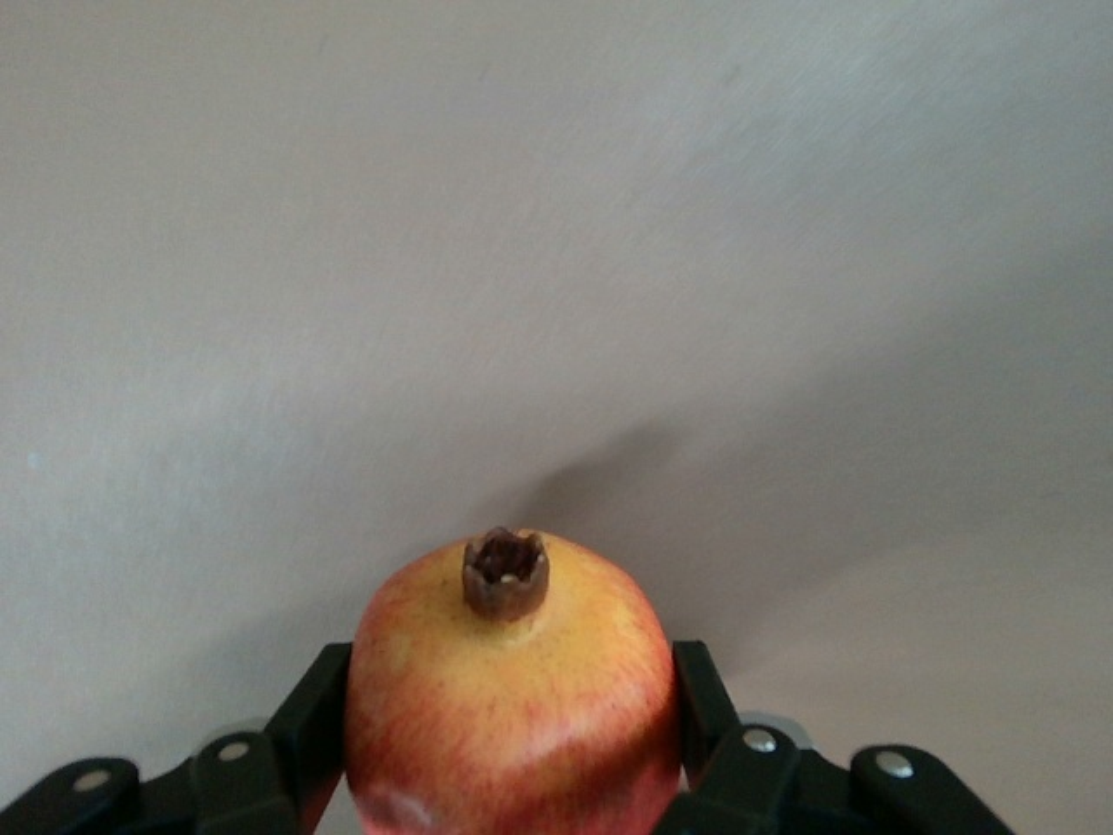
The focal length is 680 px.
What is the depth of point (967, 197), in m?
0.177
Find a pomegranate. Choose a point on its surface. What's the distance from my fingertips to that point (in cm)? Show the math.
Where the fingertips would meet: at (515, 665), depth ~ 16.4 cm
Pomegranate: at (512, 708), depth ~ 11.3 cm
Forward = object depth - fingertip depth = 11.3 - 16.4 = -5.1 cm
Right of the fingertips ~ 0.3 cm
Down from the fingertips ~ -1.1 cm
Total distance = sqrt(forward**2 + right**2 + down**2) = sqrt((-5.1)**2 + 0.3**2 + (-1.1)**2) = 5.2 cm
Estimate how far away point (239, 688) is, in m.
0.204
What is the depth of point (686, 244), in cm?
18.1
